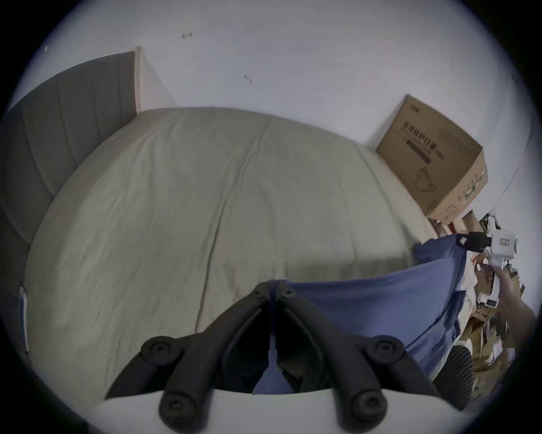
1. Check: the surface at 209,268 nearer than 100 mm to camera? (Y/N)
N
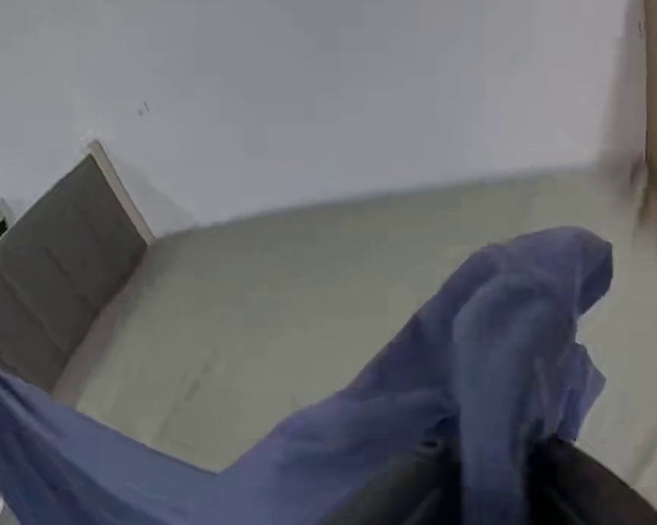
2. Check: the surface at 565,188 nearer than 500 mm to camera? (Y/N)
N
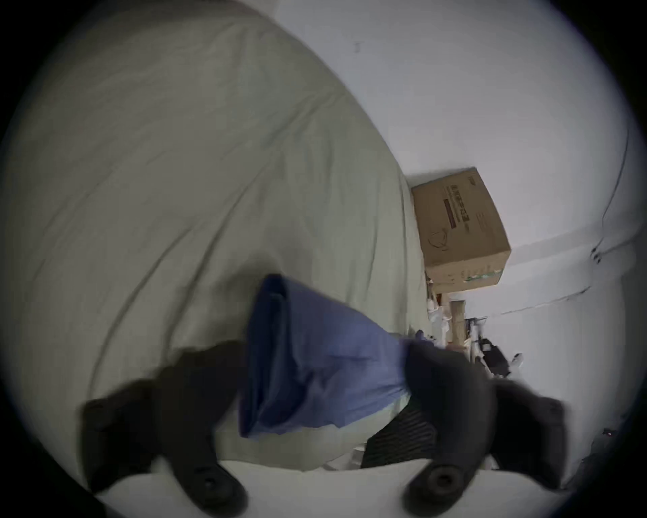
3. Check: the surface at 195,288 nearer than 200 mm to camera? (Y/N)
Y
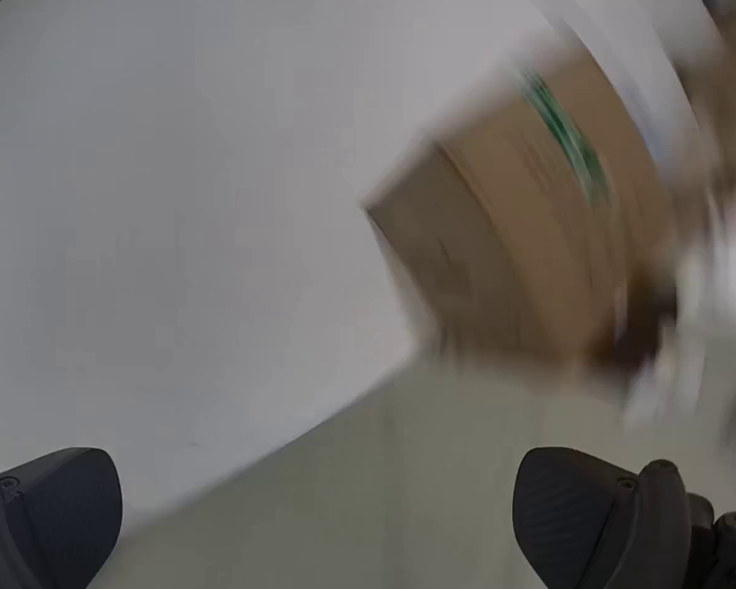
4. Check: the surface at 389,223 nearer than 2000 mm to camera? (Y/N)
Y
